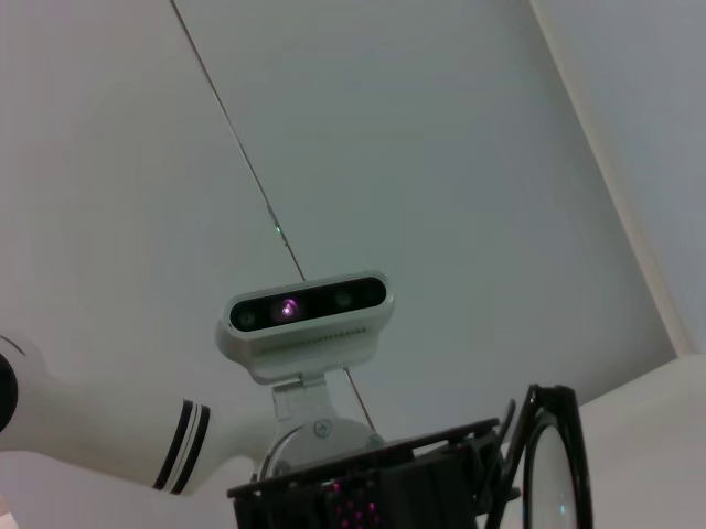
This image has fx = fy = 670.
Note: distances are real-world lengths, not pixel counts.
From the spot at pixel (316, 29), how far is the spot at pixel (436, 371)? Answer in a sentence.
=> The segment joining the spot at pixel (316, 29) and the spot at pixel (436, 371) has a length of 38.7 cm.
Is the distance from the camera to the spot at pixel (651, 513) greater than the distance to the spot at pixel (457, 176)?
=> No
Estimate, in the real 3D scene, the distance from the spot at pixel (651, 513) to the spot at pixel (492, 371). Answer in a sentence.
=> The 3D distance between the spot at pixel (651, 513) and the spot at pixel (492, 371) comes to 23.1 cm.
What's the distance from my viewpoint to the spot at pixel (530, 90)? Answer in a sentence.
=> By my estimate, the spot at pixel (530, 90) is 72.5 cm from the camera.
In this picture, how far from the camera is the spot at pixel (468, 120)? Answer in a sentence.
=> Looking through the camera, the spot at pixel (468, 120) is about 72.1 cm away.
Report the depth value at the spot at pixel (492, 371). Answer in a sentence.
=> The range from the camera to the spot at pixel (492, 371) is 75.5 cm.
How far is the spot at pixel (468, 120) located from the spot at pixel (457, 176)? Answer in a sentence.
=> The distance of the spot at pixel (468, 120) from the spot at pixel (457, 176) is about 6.1 cm.
